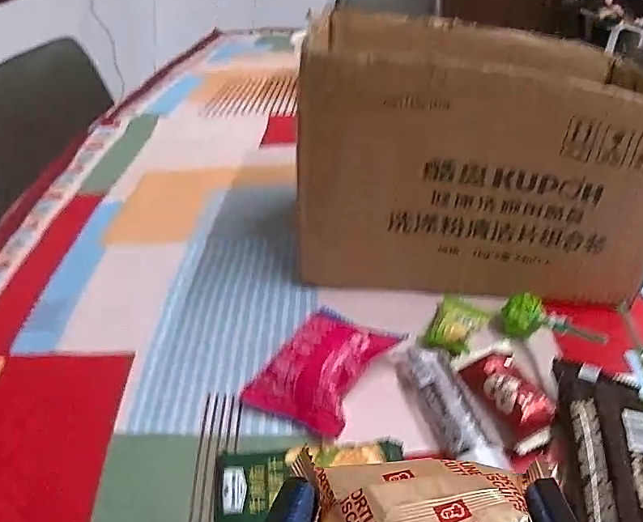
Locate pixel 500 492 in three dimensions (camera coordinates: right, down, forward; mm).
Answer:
(38, 50, 94)

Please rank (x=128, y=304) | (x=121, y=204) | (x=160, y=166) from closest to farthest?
(x=128, y=304) → (x=121, y=204) → (x=160, y=166)

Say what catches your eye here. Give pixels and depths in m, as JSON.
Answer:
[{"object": "cardboard box", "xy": [490, 162], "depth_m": 0.249}]

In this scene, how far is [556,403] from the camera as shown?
0.232 m

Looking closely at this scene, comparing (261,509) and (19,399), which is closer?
(261,509)

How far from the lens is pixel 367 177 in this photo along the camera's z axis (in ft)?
0.868

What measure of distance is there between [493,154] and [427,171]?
0.117ft

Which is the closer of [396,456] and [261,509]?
[261,509]

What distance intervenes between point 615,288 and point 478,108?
16.0 cm

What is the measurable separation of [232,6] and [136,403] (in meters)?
2.005

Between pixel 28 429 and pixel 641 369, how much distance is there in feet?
1.195

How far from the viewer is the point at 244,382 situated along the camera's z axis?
0.257 m

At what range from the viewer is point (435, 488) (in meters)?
0.096

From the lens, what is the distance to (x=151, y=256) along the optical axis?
0.356 meters

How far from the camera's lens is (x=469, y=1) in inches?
87.69

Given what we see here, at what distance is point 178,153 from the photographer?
0.507 meters

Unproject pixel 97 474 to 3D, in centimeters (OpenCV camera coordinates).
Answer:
(-11.5, 9.6, 21.1)

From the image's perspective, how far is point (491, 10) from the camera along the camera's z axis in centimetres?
224.2
